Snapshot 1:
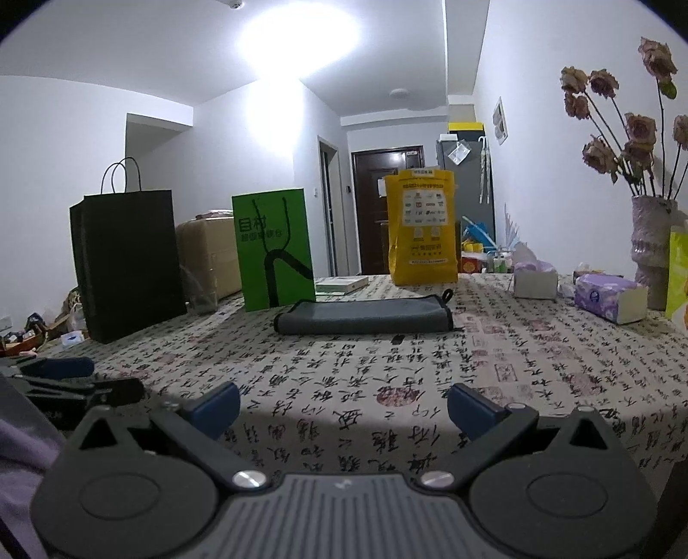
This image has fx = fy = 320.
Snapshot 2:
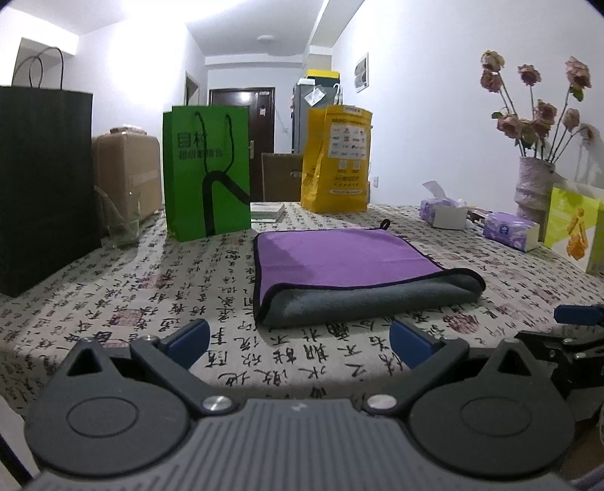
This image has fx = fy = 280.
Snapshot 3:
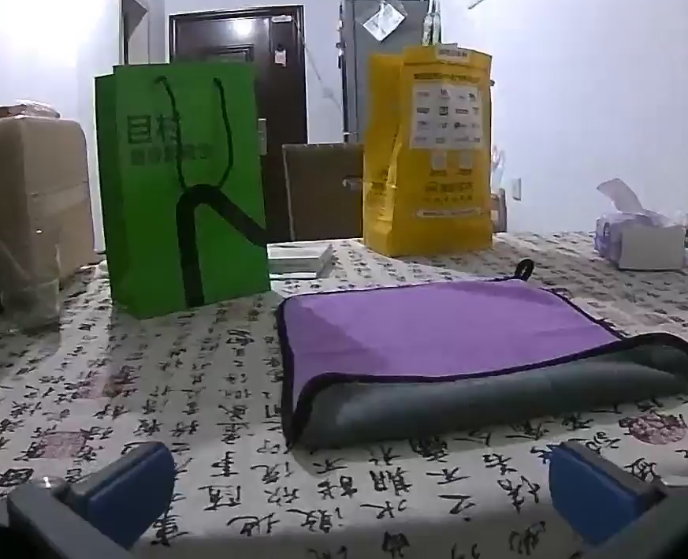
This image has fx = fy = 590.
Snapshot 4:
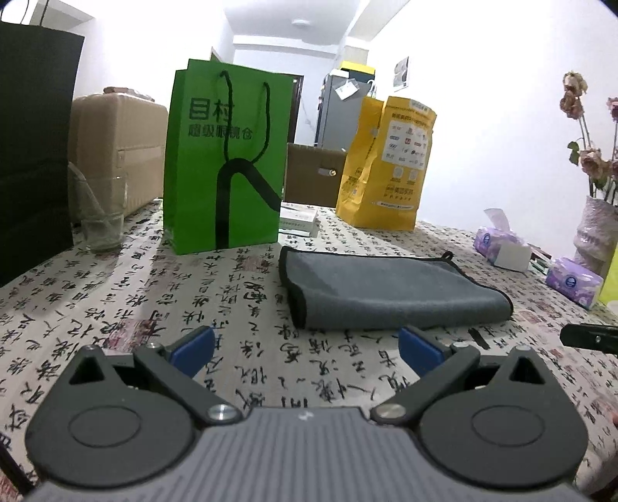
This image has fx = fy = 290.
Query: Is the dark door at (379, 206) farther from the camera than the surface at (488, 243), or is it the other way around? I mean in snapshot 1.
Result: The dark door at (379, 206)
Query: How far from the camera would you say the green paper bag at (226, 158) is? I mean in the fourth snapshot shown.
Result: 0.36 metres
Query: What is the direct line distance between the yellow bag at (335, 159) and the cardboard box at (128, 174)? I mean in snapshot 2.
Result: 0.53 metres
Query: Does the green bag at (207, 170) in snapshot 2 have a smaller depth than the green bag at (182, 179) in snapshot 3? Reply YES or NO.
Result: YES
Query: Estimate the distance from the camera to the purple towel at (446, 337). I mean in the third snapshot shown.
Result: 0.50 metres
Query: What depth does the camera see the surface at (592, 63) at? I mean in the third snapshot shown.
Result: 1.56 metres
